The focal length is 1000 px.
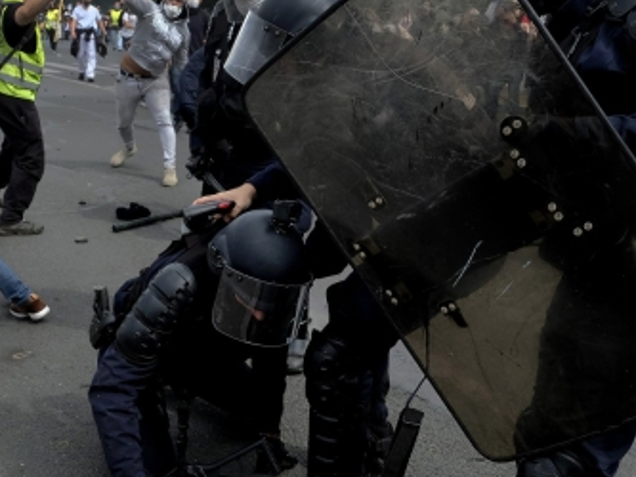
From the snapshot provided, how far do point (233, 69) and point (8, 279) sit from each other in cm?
222

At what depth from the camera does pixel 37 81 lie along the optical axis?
6.63 meters

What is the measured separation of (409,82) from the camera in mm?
2013

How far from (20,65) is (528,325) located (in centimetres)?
521

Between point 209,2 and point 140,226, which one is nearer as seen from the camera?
point 140,226

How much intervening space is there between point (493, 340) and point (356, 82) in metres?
0.60

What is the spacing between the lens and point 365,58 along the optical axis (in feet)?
6.75

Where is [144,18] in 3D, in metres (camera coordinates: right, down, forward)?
(-1.48, -1.88, 8.54)

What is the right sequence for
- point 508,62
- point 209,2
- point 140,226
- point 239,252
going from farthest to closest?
point 209,2
point 140,226
point 239,252
point 508,62

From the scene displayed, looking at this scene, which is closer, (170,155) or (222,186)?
(222,186)

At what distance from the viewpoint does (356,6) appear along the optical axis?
80.1 inches

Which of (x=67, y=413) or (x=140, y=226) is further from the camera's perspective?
(x=140, y=226)

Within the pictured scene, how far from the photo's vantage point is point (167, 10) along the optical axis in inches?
373

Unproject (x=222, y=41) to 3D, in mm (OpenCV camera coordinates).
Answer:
(-494, -1022, 5183)

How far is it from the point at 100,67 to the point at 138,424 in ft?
65.6

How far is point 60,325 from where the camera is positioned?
4830 millimetres

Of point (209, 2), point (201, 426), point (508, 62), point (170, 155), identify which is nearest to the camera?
point (508, 62)

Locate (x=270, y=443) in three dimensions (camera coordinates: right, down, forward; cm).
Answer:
(-16, 68, 333)

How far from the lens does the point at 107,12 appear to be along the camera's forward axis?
3517 cm

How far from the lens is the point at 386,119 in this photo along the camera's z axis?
6.76ft

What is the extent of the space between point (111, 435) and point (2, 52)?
4.42m

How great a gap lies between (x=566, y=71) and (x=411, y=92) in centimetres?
33

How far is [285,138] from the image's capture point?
2.23 m
